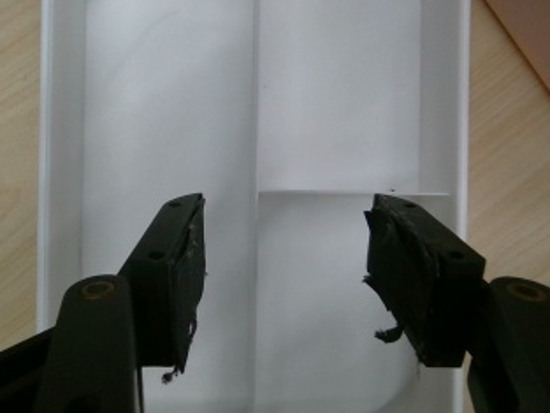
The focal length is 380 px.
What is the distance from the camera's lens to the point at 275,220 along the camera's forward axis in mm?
167

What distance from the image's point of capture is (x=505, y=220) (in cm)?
17.7

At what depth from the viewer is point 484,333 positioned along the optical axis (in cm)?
7.2

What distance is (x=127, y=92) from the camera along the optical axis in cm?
16.1

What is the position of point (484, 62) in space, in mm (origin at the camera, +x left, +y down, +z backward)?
(-94, -65, -176)

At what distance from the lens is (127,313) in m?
0.063

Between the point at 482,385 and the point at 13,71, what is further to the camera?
the point at 13,71

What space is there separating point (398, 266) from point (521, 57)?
14.4 centimetres

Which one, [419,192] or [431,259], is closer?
[431,259]

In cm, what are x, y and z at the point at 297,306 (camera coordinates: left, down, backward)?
(-1.0, 4.4, -16.9)

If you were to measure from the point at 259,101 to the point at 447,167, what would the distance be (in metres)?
0.085

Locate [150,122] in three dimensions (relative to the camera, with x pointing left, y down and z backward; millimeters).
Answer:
(54, -36, -162)

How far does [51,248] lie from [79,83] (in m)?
0.072

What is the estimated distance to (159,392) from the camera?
163 mm

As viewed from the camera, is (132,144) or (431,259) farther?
(132,144)

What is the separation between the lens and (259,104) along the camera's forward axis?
0.166 m

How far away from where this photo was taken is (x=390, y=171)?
0.565 feet

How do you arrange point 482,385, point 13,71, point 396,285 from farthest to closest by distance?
1. point 13,71
2. point 396,285
3. point 482,385

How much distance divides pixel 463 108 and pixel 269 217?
0.292 feet

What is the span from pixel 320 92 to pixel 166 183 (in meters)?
0.079

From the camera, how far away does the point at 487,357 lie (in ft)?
0.230

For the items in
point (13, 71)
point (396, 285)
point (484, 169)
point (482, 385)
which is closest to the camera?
point (482, 385)

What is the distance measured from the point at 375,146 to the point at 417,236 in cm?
9.4
